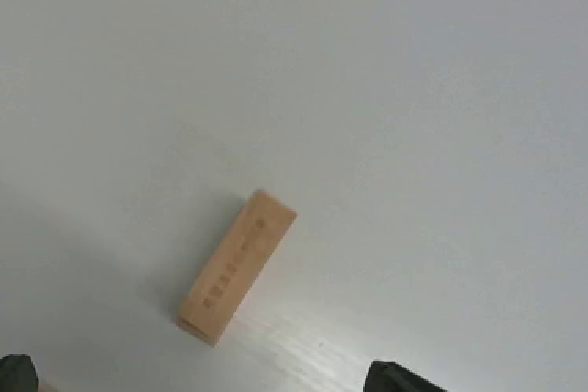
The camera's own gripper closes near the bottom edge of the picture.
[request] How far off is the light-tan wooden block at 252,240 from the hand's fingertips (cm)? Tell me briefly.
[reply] Around 16.6cm, I'd say.
